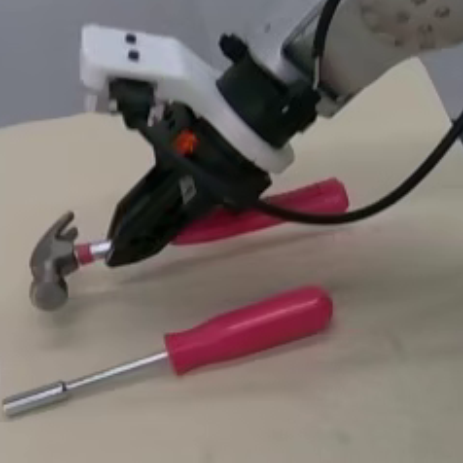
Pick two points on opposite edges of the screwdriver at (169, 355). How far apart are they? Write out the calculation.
Actual span ~ 16.8 cm
Edges: (4, 411), (330, 302)
Apparent span = sqrt((330 - 4)**2 + (411 - 302)**2) = 344 px
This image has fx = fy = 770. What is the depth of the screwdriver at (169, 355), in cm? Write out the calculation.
Distance = focal length * actual span / apparent span = 770 * 16.8 / 344 = 37.6 cm
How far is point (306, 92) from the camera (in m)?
0.34
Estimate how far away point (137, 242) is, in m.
0.39
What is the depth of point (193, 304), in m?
0.41
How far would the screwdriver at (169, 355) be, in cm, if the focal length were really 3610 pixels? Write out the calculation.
Distance = focal length * actual span / apparent span = 3610 * 16.8 / 344 = 176.3 cm
